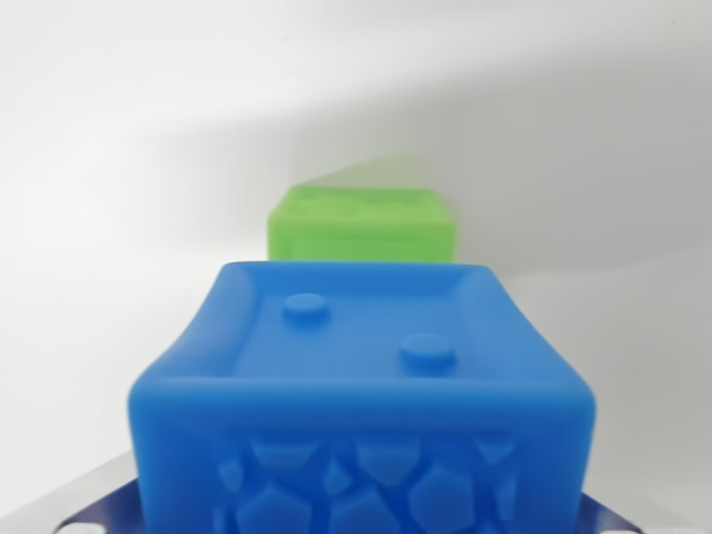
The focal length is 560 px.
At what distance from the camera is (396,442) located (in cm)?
7.2

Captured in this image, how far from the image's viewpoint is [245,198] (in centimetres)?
21.3

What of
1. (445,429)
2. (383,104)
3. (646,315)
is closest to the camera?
(445,429)

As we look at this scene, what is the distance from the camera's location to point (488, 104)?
0.203 metres

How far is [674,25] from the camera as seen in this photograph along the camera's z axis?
0.195 meters

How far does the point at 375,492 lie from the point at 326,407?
0.014 meters

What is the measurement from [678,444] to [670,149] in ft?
0.410

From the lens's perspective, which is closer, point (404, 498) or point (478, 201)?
point (404, 498)

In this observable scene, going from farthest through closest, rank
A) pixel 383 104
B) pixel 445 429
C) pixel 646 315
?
pixel 646 315 → pixel 383 104 → pixel 445 429

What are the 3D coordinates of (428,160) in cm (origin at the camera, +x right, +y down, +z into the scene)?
(2.4, -4.0, 20.8)

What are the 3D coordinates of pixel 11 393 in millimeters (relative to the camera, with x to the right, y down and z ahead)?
(-147, 52, 237)

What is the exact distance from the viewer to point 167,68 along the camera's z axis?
0.658 feet

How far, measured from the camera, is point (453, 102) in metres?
0.203

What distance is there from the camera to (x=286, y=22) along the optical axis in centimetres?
19.6

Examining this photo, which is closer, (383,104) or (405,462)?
(405,462)

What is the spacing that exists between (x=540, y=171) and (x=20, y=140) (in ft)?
0.628

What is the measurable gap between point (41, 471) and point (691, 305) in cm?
28.0

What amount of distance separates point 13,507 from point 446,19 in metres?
0.274

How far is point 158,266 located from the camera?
221mm

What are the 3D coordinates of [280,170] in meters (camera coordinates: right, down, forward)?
(-0.031, -0.037, 0.210)

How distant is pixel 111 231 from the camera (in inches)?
8.54

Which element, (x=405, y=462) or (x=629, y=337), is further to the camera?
(x=629, y=337)

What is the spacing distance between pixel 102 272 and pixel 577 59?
193mm
